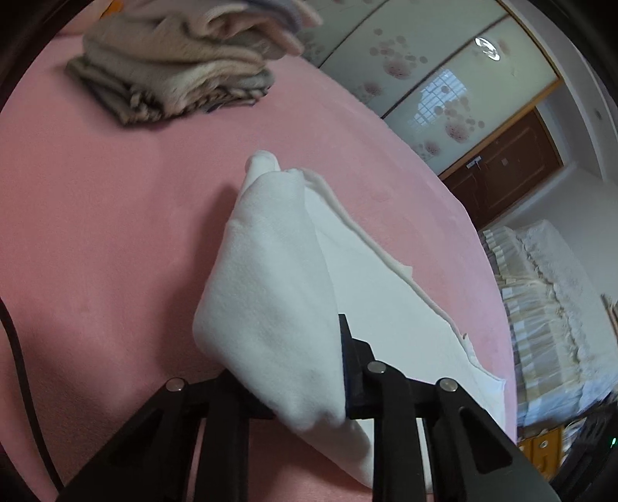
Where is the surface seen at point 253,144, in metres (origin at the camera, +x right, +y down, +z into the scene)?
(-0.060, -0.130, 0.234)

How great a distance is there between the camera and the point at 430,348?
21.2 cm

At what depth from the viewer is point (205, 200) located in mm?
159

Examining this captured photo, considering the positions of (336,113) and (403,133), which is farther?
(403,133)

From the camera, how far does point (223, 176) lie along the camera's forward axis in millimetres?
182

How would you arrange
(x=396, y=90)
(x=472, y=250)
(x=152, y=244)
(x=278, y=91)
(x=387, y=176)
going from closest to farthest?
(x=152, y=244) → (x=278, y=91) → (x=387, y=176) → (x=472, y=250) → (x=396, y=90)

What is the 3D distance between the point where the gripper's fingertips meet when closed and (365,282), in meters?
0.085

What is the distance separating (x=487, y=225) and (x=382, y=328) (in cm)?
307.7

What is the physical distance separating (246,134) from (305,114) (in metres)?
0.208

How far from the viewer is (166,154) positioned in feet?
0.518

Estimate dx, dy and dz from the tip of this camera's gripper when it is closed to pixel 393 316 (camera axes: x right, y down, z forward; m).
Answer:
(0.076, 0.013, 0.068)

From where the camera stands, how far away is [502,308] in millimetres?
633

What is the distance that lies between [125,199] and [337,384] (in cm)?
16.1

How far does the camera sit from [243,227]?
0.096m

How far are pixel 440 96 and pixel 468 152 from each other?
0.532 meters

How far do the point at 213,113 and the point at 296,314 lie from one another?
26.6 cm

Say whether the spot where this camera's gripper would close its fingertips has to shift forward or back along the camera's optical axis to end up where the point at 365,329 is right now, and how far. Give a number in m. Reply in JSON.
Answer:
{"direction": "forward", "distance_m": 0.041}

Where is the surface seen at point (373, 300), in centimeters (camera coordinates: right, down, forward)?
(5.5, 3.2, 19.3)

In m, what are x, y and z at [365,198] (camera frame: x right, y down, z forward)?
(0.079, -0.089, 0.317)

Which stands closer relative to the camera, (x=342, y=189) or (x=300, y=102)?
(x=342, y=189)

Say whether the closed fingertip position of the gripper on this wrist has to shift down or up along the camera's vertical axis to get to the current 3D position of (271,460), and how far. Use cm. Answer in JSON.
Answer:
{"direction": "down", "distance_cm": 7.0}

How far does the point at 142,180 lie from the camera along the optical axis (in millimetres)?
133

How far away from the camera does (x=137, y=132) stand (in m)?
0.148

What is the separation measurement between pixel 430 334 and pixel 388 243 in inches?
4.87

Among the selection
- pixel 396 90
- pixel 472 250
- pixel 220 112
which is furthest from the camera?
pixel 396 90

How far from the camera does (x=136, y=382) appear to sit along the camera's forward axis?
7.9 centimetres

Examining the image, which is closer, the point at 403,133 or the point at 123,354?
the point at 123,354
